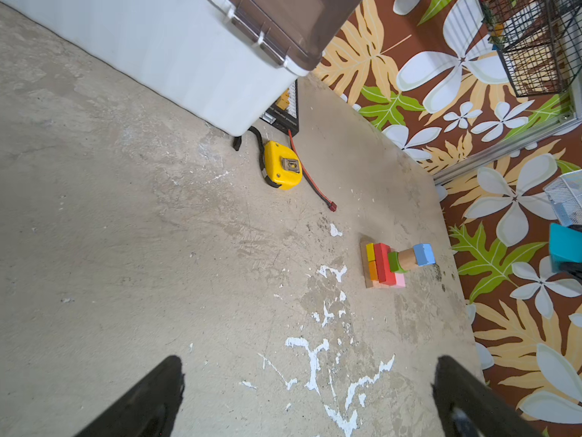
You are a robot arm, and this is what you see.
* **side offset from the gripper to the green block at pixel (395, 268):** Right 0.142 metres.
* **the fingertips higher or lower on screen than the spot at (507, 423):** Higher.
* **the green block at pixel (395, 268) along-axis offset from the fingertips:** 0.274 metres.
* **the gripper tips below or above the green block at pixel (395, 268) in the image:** Below.
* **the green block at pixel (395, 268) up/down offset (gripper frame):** Down 0.152 metres.
